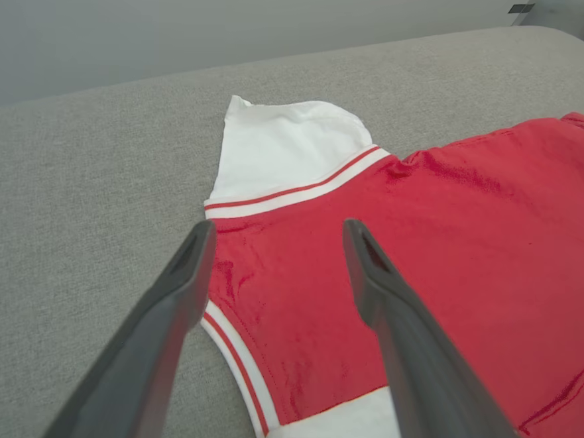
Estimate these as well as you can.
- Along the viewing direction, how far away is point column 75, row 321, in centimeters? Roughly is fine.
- Its depth is about 20 cm.
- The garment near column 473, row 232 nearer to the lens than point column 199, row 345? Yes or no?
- No.
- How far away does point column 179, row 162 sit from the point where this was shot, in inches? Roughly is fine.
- Approximately 11 in.
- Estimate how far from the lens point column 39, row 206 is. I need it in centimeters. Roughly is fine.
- 23 cm from the camera.
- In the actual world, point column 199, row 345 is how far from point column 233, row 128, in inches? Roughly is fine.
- Around 7 in.
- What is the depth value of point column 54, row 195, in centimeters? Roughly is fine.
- It's roughly 24 cm from the lens.
